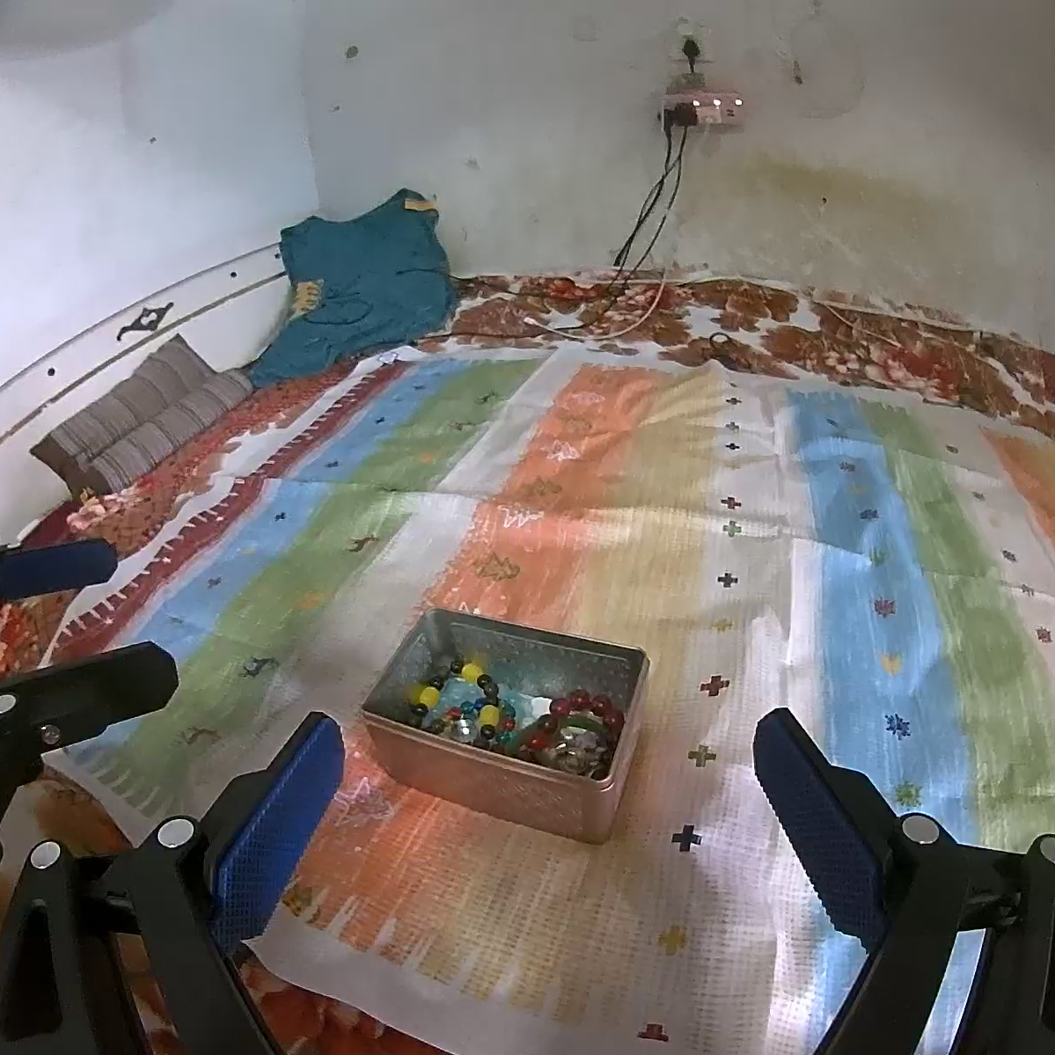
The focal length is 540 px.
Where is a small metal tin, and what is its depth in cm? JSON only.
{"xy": [531, 661], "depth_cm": 33.3}
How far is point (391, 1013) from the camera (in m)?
0.175
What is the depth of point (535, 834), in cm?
27.7
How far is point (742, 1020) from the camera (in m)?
0.174
